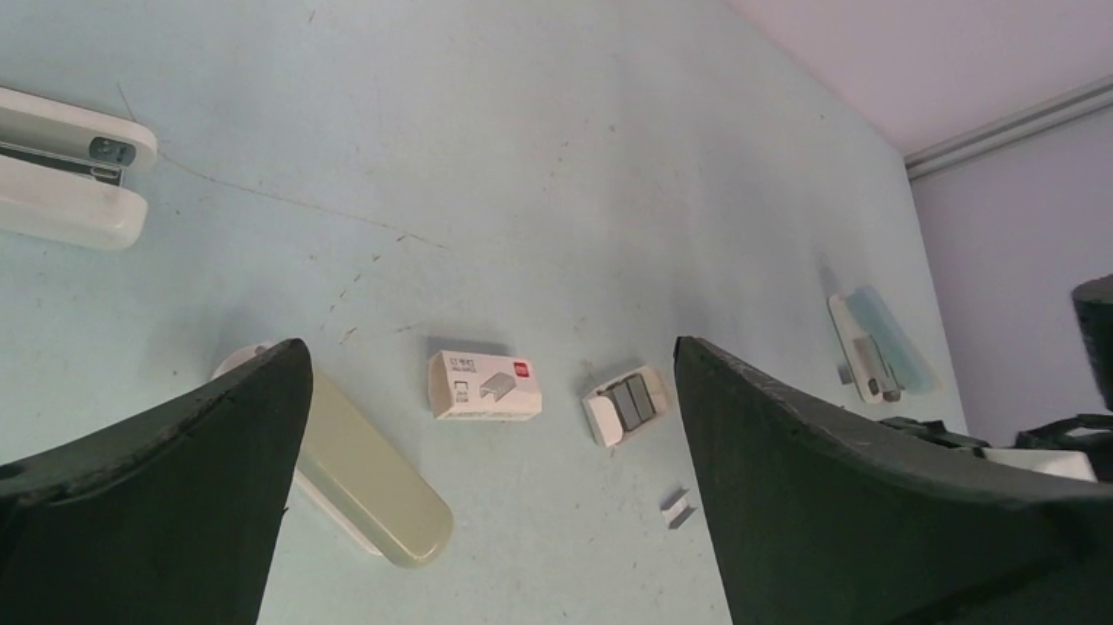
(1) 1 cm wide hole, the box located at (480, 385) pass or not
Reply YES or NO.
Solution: NO
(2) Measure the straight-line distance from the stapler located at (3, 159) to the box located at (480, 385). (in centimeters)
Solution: It's about 20.3 cm.
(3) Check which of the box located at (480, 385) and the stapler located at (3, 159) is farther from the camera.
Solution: The box lies farther out.
